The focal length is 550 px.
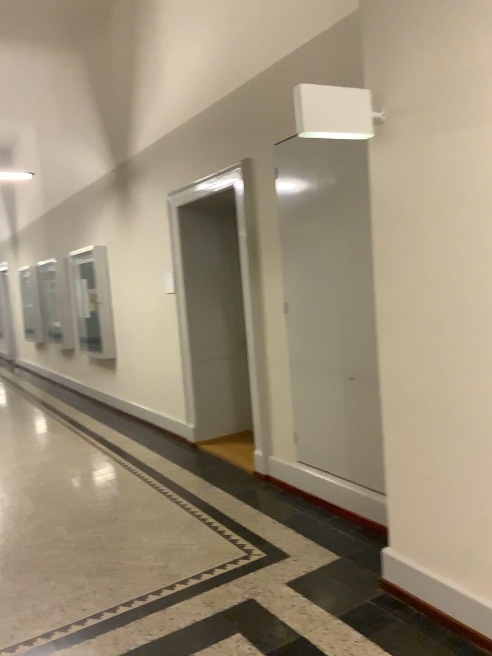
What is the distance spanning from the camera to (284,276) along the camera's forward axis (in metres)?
4.01

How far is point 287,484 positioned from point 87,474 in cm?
178

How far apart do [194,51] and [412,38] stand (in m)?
2.95

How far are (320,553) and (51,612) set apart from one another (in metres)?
1.44

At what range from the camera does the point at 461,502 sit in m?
2.29

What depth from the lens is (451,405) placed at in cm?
229

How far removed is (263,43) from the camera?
12.7 ft

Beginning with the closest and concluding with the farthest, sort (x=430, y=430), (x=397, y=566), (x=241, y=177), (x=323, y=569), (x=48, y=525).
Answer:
(x=430, y=430), (x=397, y=566), (x=323, y=569), (x=48, y=525), (x=241, y=177)

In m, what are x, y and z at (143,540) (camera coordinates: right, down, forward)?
(-0.63, 1.37, 3.42)

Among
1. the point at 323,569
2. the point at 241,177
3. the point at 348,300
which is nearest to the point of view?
the point at 323,569

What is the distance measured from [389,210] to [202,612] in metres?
2.09

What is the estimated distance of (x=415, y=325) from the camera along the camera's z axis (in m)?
2.42

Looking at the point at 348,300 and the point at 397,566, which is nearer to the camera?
the point at 397,566

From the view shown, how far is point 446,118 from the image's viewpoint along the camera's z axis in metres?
2.16

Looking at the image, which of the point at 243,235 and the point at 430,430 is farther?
the point at 243,235

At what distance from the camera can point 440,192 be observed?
87.5 inches

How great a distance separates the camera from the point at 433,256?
2291mm

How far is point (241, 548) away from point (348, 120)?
2409 millimetres

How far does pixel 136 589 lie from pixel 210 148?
345 centimetres

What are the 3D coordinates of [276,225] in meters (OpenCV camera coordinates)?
(0.23, -0.70, 4.00)

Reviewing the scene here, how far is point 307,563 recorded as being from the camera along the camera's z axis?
9.77ft

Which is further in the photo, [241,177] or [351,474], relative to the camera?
[241,177]

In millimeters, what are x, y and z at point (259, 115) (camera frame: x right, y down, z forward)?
(103, -1522, 4055)
